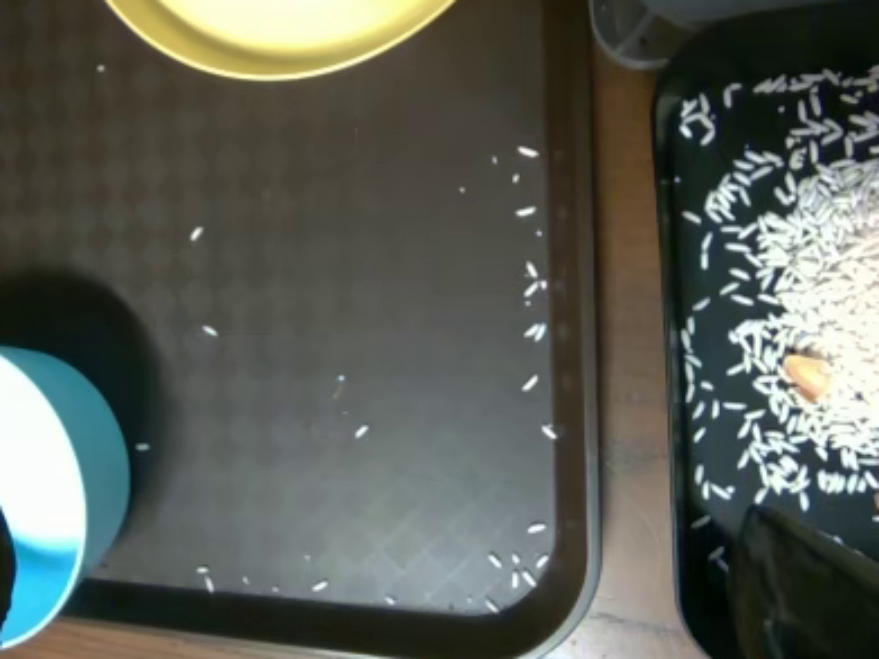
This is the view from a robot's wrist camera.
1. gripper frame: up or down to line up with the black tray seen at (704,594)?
down
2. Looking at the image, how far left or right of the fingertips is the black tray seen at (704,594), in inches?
right: 4.5
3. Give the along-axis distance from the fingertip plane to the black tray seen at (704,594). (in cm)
10.8
